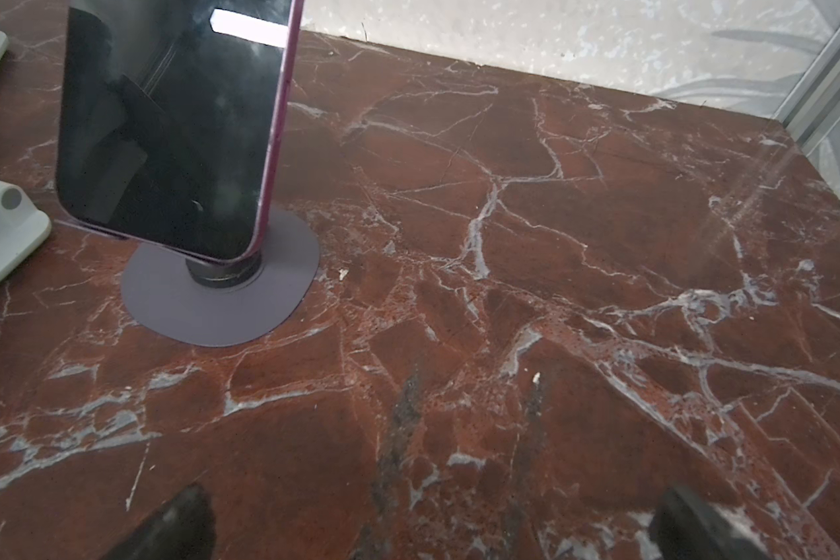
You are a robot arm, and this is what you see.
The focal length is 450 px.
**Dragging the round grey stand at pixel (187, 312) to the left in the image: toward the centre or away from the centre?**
Away from the centre.

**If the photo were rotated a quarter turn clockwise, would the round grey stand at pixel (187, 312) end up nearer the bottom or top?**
Top.

